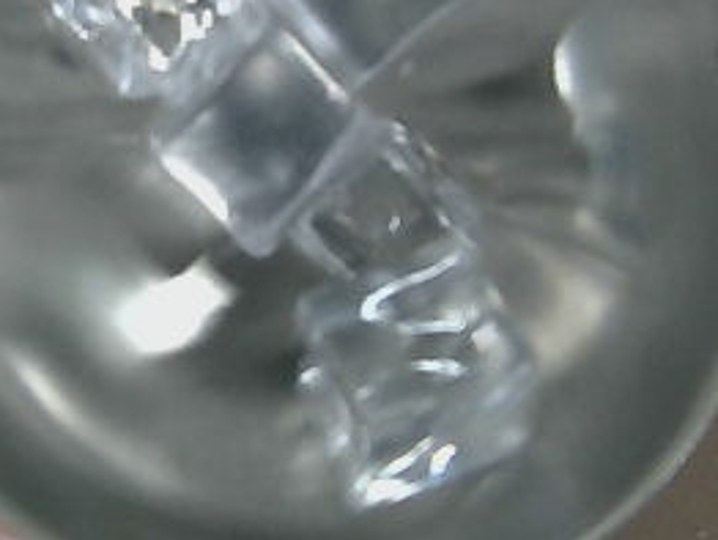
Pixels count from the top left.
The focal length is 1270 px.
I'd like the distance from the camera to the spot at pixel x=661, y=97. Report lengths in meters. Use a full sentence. Along the camera's viewing axis, the spot at pixel x=661, y=97 is 0.144 metres out.
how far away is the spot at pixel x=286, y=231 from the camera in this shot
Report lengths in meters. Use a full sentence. The spot at pixel x=286, y=231 appears at a camera distance of 0.138 metres.
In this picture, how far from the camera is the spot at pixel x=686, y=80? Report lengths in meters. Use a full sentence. The distance between the lens and the spot at pixel x=686, y=80 is 0.144 metres.
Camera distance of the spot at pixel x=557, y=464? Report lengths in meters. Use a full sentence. From where the picture was taken, the spot at pixel x=557, y=464 is about 0.136 metres away.
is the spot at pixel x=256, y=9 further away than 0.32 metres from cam Nope
